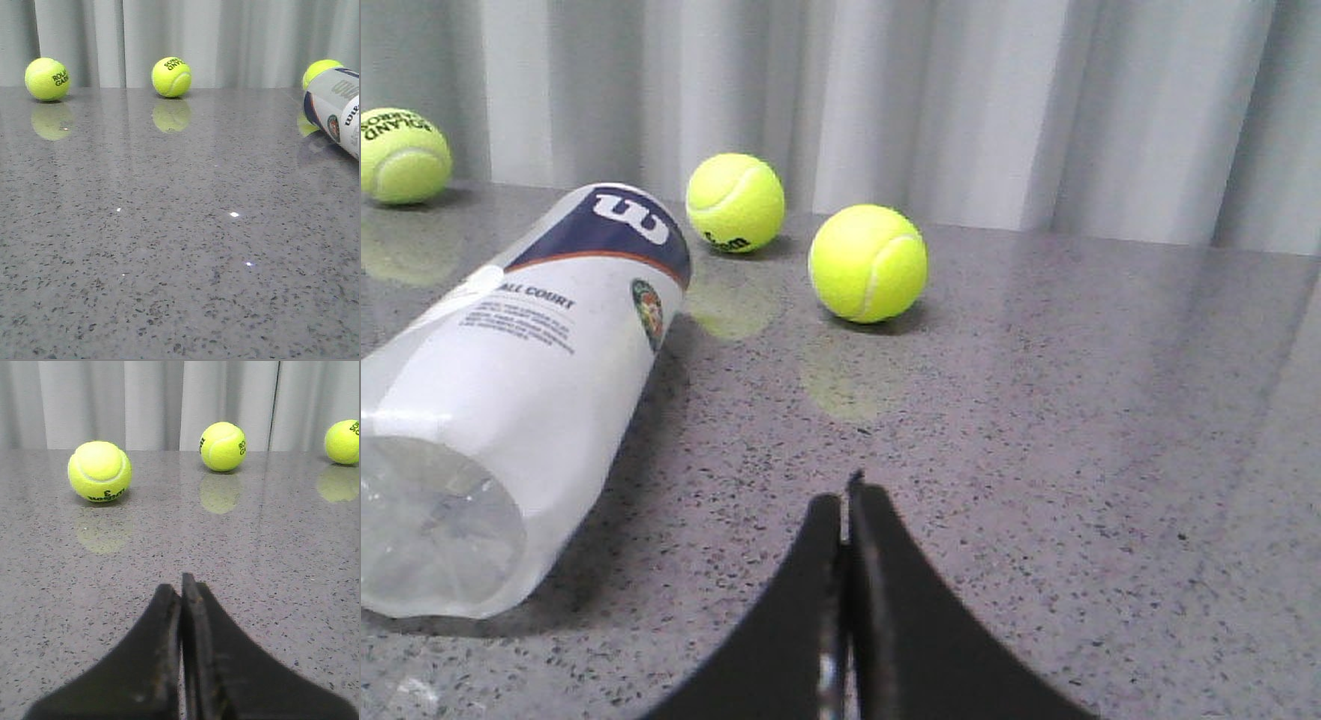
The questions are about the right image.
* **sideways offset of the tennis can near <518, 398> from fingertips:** left by 0.087 m
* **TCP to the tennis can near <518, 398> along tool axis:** 0.080 m
